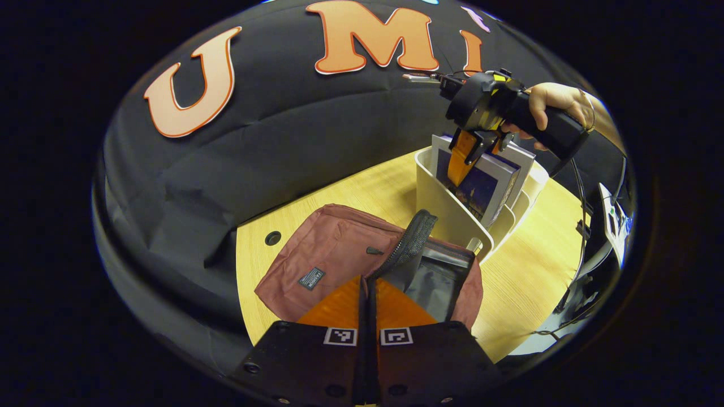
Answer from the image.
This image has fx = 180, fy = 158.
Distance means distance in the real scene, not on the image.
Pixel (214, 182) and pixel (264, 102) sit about 26.0 cm from each other.
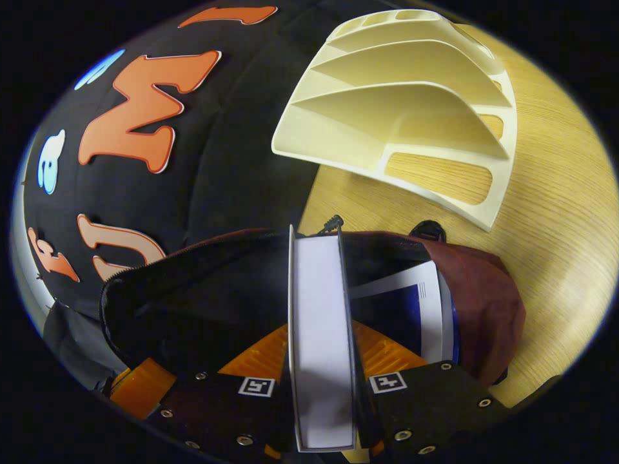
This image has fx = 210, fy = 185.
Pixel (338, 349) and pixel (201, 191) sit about 46.5 cm from each other.
